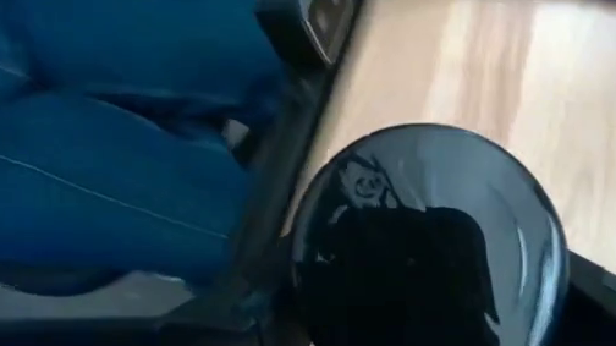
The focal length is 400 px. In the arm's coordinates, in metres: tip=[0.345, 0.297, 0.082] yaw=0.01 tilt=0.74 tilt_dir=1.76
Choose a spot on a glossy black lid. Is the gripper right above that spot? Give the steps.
Glossy black lid: pixel (422, 253)
Spot straight below the gripper: (404, 240)
Error right in the picture ~ 0.006 m
Error up in the picture ~ -0.011 m
Picture right, in the arm's axes = (cos(yaw), sin(yaw)) = (cos(0.01), sin(0.01)) = (1.000, 0.010)
Picture up, in the arm's axes = (-sin(yaw), cos(yaw)) = (-0.010, 1.000)
Move = error right * picture right + error up * picture up = 0.006 * (1.000, 0.010) + (-0.011) * (-0.010, 1.000) = (0.006, -0.011) m
Target = tip + move = (0.345, 0.297) + (0.006, -0.011) = (0.351, 0.286) m
Distance to move = sqrt(0.006**2 + (-0.011)**2) = 0.013 m
Lined up (within 0.02 m)? 0.013 < 0.02, so yes
